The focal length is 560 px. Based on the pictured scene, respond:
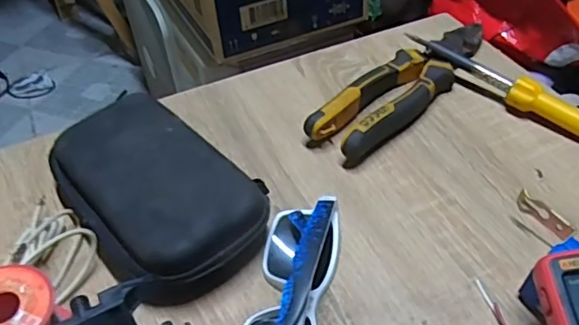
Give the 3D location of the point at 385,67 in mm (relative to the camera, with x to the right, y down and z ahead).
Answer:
(87, -85, 500)

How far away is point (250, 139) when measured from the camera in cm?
47.7

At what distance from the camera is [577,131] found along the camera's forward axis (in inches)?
17.62

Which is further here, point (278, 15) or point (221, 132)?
point (278, 15)

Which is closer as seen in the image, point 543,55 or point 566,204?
point 566,204

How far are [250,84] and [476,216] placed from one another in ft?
0.801

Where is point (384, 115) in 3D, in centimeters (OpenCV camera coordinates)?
(7.7, -3.8, 44.7)

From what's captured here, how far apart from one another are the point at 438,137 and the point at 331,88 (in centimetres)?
11.5

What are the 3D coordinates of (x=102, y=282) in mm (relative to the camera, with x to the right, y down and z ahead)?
(-124, 80, 382)

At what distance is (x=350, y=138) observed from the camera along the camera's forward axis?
43.3cm

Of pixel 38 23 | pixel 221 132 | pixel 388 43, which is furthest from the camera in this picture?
pixel 38 23

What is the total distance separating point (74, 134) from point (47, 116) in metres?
1.369

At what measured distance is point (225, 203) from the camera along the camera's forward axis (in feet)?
1.196

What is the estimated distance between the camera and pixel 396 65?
504 millimetres

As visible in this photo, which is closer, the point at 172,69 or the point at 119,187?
the point at 119,187

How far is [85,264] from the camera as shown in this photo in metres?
0.393

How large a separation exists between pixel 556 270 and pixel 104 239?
28.3 centimetres

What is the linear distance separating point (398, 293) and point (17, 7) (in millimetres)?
2134

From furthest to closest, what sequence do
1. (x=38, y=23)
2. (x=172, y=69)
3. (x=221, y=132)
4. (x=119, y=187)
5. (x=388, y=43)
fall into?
(x=38, y=23)
(x=172, y=69)
(x=388, y=43)
(x=221, y=132)
(x=119, y=187)

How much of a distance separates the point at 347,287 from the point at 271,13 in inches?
22.68

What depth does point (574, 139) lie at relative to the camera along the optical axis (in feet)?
1.479

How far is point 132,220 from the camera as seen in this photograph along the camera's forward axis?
36.4 centimetres

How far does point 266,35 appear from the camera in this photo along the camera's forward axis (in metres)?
0.874
